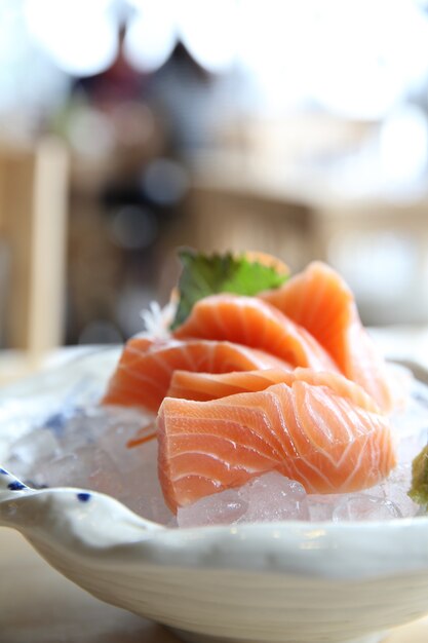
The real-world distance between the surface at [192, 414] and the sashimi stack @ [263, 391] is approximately 2.0 cm.
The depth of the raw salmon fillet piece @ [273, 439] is 29.6 cm.
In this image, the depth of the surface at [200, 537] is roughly 24.0 cm.
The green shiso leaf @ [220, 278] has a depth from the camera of 42.1 cm.
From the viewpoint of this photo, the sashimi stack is 30.3 cm away.
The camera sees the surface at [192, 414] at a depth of 29.8 cm.
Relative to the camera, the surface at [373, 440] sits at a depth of 30.4 cm.
